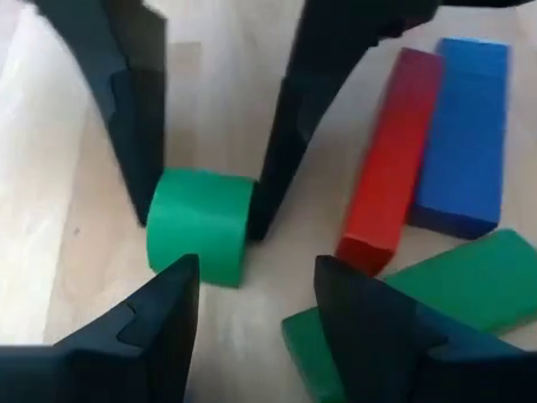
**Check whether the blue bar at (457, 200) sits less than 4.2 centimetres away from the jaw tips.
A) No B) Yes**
A

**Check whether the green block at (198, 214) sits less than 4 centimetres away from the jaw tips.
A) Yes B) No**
A

